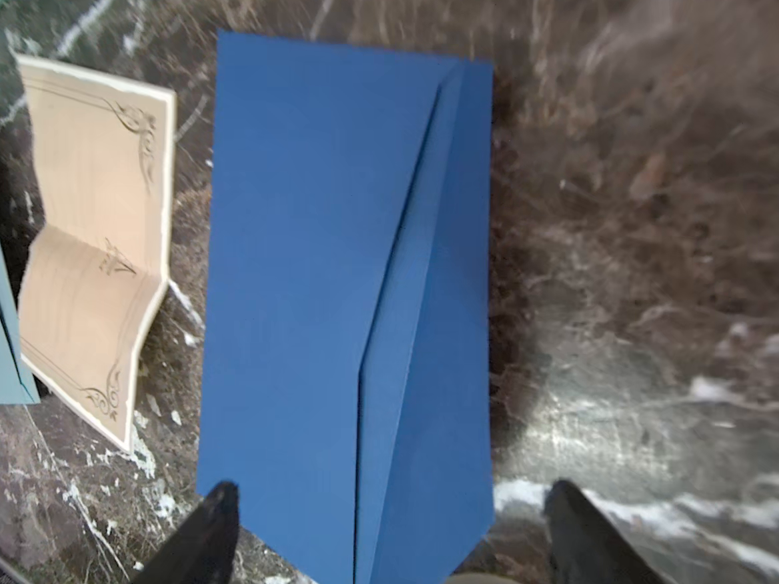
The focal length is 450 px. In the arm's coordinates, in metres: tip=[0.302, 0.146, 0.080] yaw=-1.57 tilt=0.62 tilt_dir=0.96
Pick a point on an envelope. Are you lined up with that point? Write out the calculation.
Envelope: pixel (343, 411)
Going straight down, the gripper lands at: (482, 403)
Offset right in the image ≈ -0.054 m
Offset up in the image ≈ -0.016 m
Image right, in the arm's axes = (cos(yaw), sin(yaw)) = (cos(-1.57), sin(-1.57)) = (0.001, -1.000)
Image up, in the arm's axes = (-sin(yaw), cos(yaw)) = (1.000, 0.001)
Move = offset right × image right + offset up × image up = -0.054 × (0.001, -1.000) + (-0.016) × (1.000, 0.001) = (-0.016, 0.054) m
Goal = tip + move = (0.302, 0.146) + (-0.016, 0.054) = (0.286, 0.200) m
Length of the move = √((-0.016)² + 0.054²) = 0.056 m
Lined up (within 0.02 m)? 0.056 ≥ 0.02, so no
